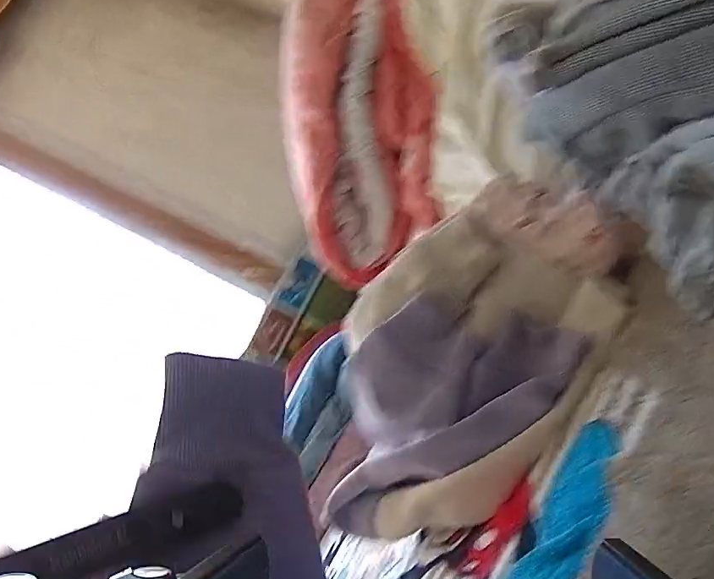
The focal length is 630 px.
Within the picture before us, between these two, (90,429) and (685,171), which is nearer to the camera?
(685,171)

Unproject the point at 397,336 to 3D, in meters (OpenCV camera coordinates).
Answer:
(0.028, 0.033, 0.435)

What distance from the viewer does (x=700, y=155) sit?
0.221m

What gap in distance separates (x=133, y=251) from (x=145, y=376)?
0.429 metres

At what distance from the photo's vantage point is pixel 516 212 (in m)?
0.454

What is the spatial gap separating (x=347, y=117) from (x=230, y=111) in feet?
4.007

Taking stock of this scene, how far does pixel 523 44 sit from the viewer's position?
0.293m

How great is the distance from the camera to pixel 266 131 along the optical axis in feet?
6.481

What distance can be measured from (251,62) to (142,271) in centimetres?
78.4

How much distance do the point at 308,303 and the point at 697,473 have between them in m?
1.729

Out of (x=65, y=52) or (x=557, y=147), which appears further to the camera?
(x=65, y=52)

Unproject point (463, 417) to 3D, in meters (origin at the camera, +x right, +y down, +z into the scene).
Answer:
(0.068, 0.082, 0.393)

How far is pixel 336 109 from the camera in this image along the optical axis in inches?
34.79

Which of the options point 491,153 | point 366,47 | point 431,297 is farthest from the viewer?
point 366,47

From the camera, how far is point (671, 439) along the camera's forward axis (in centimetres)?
21.3

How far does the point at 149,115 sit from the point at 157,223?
377 mm

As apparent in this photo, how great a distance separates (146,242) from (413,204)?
144.8 cm

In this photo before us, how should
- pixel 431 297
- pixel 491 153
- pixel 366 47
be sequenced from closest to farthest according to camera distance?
1. pixel 431 297
2. pixel 491 153
3. pixel 366 47

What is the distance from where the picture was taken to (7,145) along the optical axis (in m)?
1.995

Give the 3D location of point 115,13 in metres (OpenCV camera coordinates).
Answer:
(-0.881, -1.023, 2.015)

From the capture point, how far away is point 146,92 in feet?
6.539

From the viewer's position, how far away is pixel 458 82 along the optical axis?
2.243ft

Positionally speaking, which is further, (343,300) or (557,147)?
(343,300)
